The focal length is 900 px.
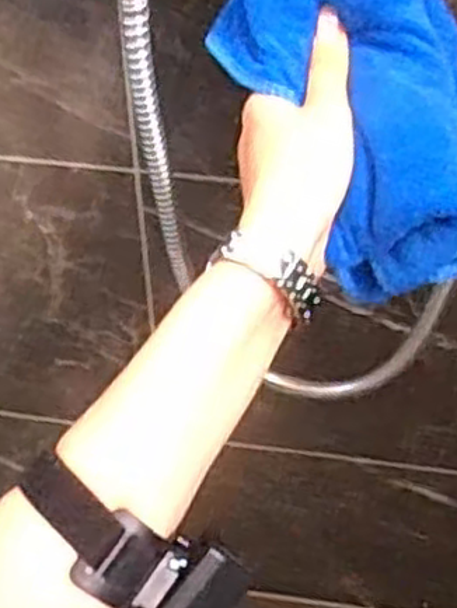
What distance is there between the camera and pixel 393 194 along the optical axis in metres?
0.387

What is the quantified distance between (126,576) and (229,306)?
12.0 centimetres

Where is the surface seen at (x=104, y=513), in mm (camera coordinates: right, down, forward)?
(-50, 86, 359)

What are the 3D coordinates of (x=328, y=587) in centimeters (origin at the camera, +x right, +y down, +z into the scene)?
(10.7, 30.3, 93.2)

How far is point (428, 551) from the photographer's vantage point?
0.901 m

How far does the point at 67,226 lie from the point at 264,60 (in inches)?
12.00

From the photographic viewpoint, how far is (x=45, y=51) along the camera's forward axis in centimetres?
60.4

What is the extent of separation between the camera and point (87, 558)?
1.174 ft

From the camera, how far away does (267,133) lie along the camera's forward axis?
410 mm

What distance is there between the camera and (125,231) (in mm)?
691

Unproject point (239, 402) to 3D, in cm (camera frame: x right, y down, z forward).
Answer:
(0.5, 4.5, 39.6)

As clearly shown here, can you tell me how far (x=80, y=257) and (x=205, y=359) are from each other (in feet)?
1.187

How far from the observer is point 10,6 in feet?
1.909

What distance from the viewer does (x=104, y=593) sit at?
36.1 centimetres

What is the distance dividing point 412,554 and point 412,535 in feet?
0.073

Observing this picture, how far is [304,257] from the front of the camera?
389 millimetres
